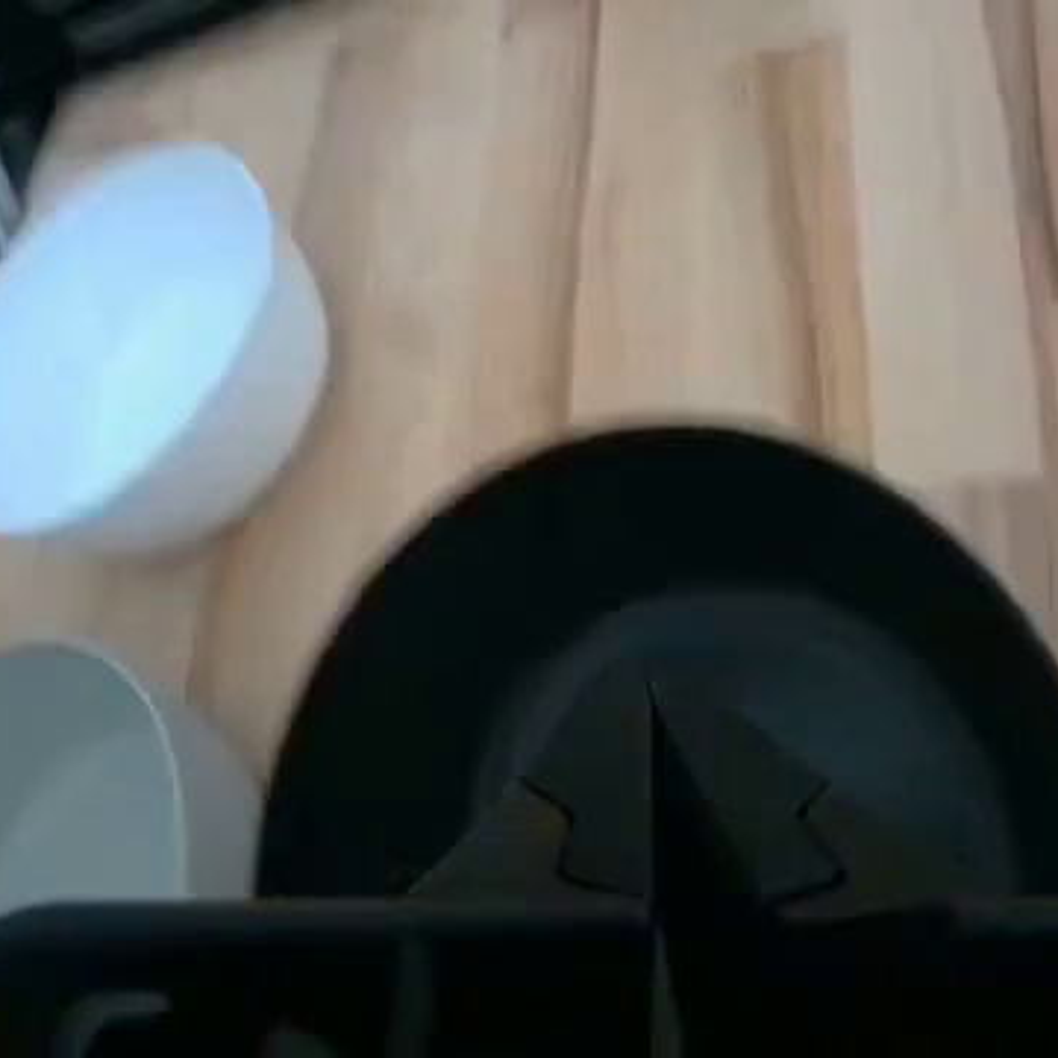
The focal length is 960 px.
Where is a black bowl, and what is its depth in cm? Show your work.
Pixel: (695, 548)
Edges: (321, 662), (1050, 662)
Apparent span = 1050 - 321 = 729 px
Actual span ≈ 13.8 cm
Depth = focal length * actual span / apparent span = 960 * 13.8 / 729 = 18.2 cm
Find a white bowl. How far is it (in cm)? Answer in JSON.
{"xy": [133, 357], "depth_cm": 39.3}
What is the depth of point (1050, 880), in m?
0.151
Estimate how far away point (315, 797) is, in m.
0.199
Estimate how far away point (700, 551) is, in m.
0.201
